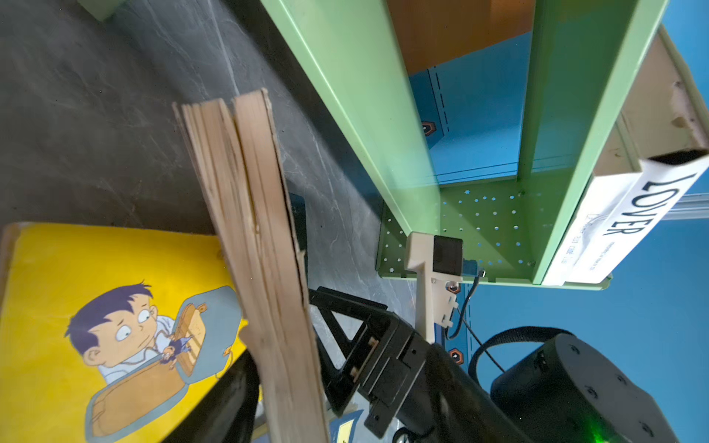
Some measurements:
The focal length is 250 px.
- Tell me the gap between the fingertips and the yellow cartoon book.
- Around 143 mm
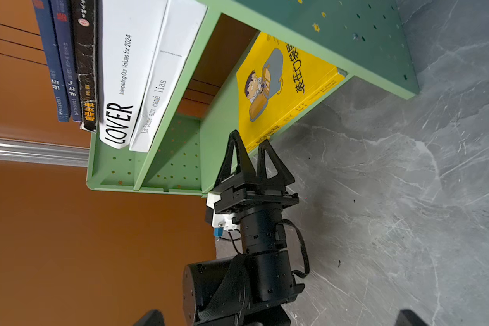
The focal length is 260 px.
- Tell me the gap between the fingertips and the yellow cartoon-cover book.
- Around 299 mm
